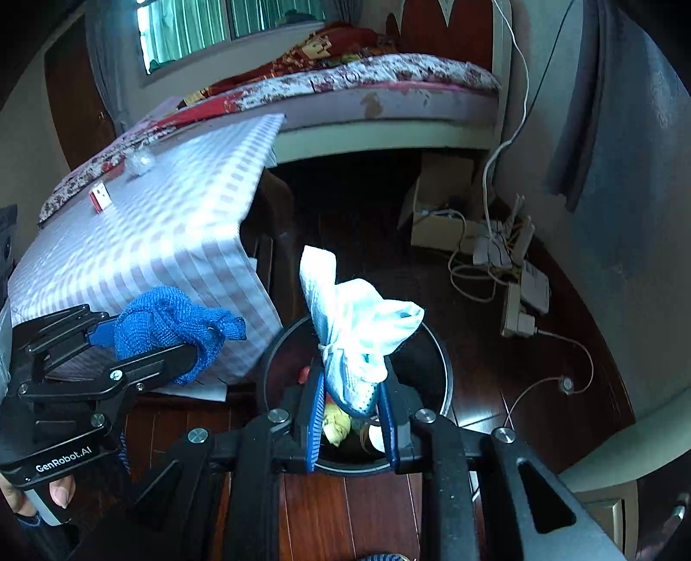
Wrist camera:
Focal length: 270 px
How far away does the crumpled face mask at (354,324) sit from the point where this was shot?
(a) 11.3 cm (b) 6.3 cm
(a) 11.3 cm
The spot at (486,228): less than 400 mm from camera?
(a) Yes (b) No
(b) No
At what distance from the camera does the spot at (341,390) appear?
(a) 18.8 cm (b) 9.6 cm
(b) 9.6 cm
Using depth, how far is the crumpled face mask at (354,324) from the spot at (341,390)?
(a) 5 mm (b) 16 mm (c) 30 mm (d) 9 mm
(c) 30 mm
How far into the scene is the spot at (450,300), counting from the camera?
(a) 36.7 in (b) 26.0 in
(b) 26.0 in
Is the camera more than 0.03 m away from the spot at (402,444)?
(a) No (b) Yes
(b) Yes
